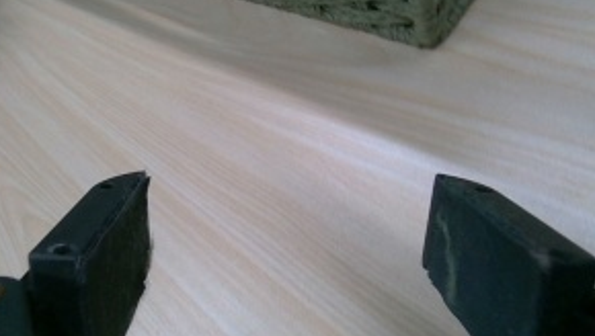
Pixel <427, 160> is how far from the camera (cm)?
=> approx. 17.1 cm
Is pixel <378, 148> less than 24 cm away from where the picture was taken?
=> yes
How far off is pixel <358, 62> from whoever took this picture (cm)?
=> approx. 20.3 cm
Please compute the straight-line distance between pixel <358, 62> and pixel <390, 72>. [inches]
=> approx. 0.7 in
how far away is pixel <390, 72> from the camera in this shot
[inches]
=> approx. 7.7 in
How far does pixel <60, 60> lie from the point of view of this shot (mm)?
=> approx. 317 mm
